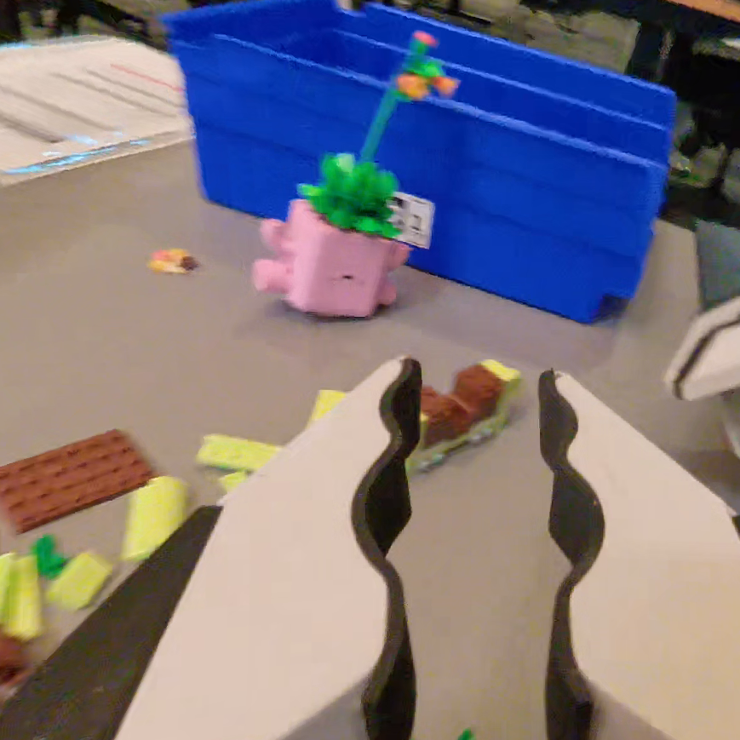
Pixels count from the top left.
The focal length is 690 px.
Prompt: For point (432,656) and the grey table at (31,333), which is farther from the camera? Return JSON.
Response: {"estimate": "grey table at (31,333)"}

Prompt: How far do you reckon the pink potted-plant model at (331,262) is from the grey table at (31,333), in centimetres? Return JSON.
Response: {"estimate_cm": 14}

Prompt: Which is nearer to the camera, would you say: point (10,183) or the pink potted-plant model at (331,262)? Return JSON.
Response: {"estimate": "pink potted-plant model at (331,262)"}

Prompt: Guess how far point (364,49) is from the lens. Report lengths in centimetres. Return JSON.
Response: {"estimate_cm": 58}

